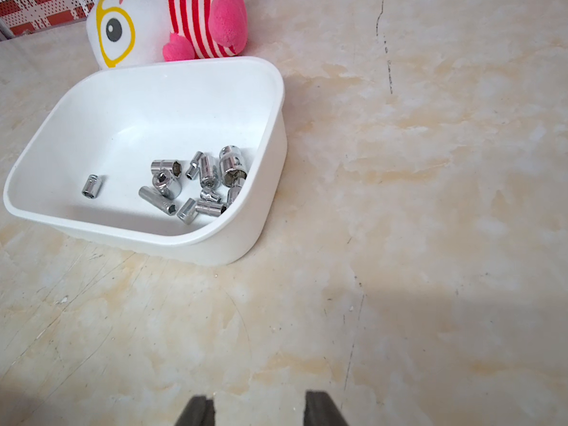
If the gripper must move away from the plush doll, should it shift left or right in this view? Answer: right
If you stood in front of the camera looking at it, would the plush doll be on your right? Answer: yes
